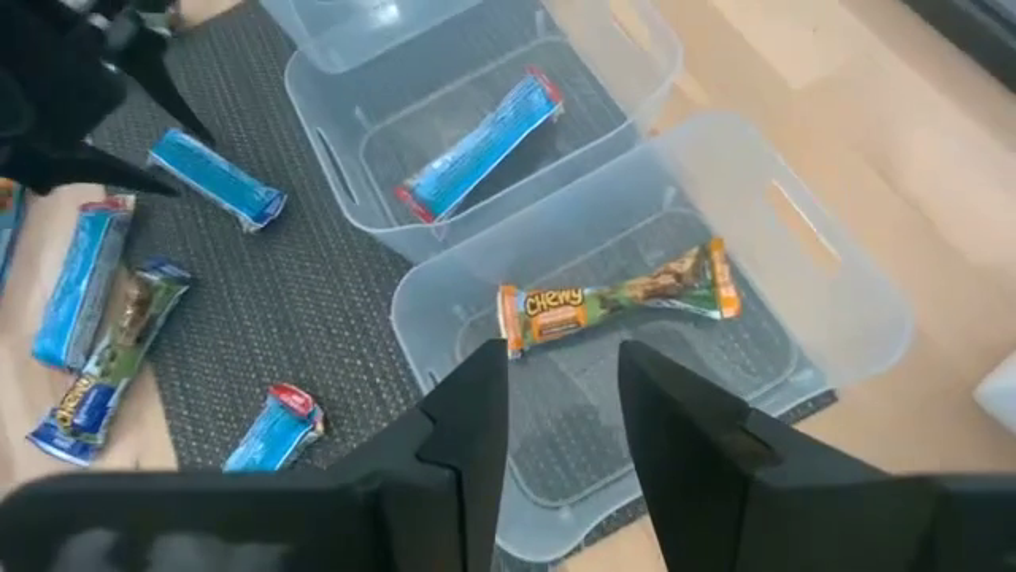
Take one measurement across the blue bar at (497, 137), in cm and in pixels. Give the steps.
Real span ≈ 11.7 cm
Endpoints: (414, 210), (553, 88)
Span in pixels = √((553 - 414)² + (210 - 88)²) = 185 px
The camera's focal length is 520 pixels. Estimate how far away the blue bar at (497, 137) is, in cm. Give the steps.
Depth = focal length · real span / span in pixels = 520 · 11.7 / 185 = 32.9 cm
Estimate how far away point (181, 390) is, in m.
0.329
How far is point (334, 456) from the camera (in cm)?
30.2
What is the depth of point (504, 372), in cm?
10.0
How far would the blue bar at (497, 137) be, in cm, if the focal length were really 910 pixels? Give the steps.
Depth = focal length · real span / span in pixels = 910 · 11.7 / 185 = 57.6 cm
